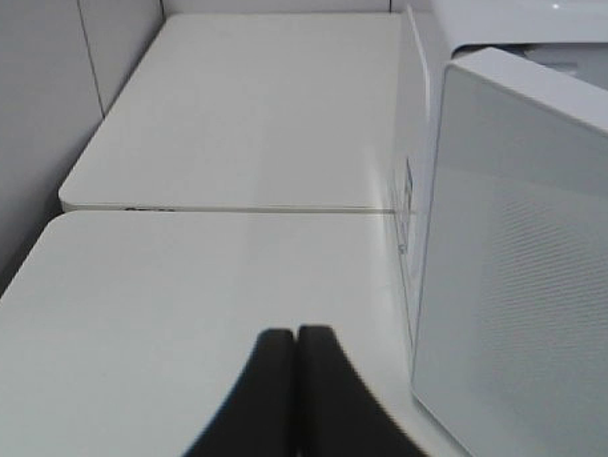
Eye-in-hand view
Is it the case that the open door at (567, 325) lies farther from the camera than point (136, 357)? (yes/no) no
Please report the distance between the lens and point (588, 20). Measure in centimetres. 31.4
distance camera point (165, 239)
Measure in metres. 0.610
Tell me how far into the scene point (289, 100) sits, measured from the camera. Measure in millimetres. 834
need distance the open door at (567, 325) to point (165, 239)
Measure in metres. 0.397
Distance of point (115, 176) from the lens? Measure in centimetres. 69.8
